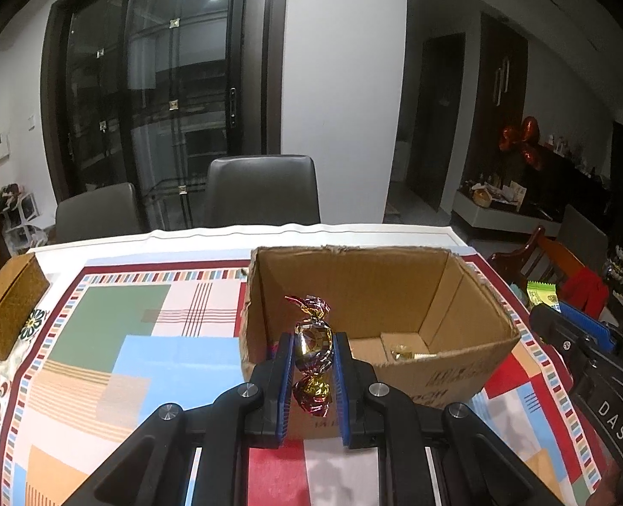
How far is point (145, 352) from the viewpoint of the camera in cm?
30.5

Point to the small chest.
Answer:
(7, 299)

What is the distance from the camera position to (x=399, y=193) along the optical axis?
3124 mm

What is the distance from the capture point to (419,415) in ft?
0.21

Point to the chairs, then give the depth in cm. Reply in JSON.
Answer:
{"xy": [261, 191], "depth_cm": 84.7}

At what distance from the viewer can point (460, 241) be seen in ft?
2.06

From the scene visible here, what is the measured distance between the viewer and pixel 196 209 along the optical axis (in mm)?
1494

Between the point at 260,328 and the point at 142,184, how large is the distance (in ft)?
5.11

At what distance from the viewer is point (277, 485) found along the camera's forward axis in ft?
0.60

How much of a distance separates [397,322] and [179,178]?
4.802ft

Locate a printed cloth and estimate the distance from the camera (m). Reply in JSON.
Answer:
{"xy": [115, 325], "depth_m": 0.337}

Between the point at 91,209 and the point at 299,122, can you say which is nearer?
the point at 91,209

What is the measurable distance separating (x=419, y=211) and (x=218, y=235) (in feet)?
8.35

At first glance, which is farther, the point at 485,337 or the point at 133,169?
the point at 133,169

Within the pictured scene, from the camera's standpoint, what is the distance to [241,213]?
851 millimetres

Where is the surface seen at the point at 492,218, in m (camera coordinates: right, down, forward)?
(1.628, -0.341, 1.945)

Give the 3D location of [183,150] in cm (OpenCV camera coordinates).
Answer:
(-71.4, -58.8, 127.3)

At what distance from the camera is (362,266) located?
0.935 feet

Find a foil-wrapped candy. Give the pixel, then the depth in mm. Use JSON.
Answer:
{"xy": [312, 352], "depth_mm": 103}

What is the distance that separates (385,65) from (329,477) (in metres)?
1.47

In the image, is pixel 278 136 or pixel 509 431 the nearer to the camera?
pixel 509 431
